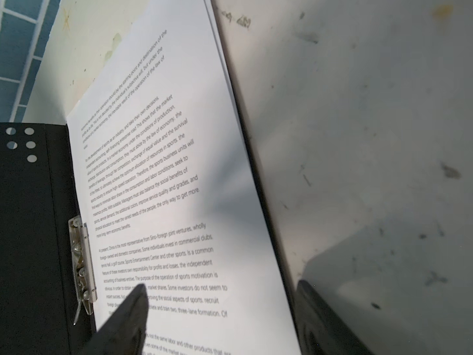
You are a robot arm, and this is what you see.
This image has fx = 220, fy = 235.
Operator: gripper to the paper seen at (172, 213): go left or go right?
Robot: left
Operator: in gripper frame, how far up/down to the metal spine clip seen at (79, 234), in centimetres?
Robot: down: 7.9 cm
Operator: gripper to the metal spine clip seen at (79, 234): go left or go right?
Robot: left
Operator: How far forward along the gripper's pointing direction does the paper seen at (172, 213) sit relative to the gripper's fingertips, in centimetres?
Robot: 5.5 cm
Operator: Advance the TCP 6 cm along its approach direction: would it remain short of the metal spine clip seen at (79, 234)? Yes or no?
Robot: yes
